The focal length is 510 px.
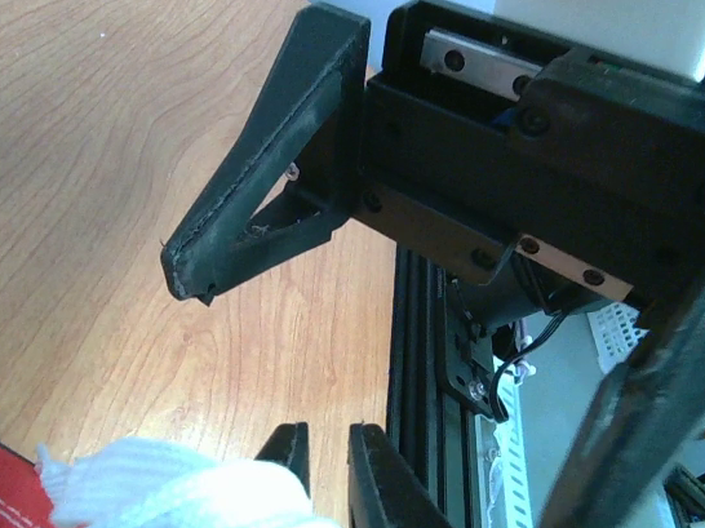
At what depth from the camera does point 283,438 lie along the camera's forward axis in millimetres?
85

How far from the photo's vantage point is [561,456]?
47.6cm

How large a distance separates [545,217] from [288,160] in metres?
0.07

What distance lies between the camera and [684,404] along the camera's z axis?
0.08 m

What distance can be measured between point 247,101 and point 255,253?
0.26m

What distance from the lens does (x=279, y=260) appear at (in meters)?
0.14

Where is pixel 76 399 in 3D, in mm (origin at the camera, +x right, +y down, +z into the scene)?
(-104, 51, 183)

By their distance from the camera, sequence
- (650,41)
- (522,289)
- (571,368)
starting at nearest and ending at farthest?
(650,41), (522,289), (571,368)

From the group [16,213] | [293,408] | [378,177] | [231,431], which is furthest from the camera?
[293,408]

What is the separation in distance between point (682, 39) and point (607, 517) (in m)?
0.10

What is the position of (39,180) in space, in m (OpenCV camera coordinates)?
(-0.134, -0.036, 0.209)

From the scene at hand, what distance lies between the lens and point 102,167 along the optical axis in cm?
23.7

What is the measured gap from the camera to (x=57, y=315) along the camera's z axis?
0.19 m

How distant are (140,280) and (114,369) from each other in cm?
4.4

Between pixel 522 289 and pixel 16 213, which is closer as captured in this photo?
pixel 16 213

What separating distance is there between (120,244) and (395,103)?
0.15 meters

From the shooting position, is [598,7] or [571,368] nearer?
[598,7]

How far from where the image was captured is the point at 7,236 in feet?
0.62

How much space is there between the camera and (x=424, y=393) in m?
0.35

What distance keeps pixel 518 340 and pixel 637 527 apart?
26.5 centimetres

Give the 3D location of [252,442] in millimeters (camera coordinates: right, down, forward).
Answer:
(-47, 83, 232)

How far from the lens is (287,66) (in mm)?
121

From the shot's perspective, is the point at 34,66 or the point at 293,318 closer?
the point at 34,66
